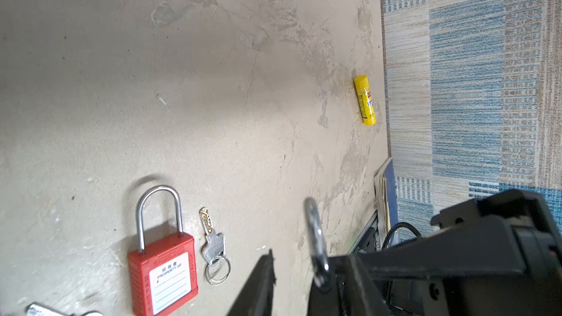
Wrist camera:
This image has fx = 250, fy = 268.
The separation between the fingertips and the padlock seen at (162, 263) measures 13.5cm.
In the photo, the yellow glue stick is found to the right of the gripper.
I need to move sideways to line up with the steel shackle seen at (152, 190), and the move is 11.0cm to the left.
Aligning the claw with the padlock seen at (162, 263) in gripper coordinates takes 10.2cm to the left and 6.9cm down.
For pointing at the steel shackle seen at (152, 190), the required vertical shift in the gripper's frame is down.
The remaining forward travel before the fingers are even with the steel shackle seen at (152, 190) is 7.8cm.
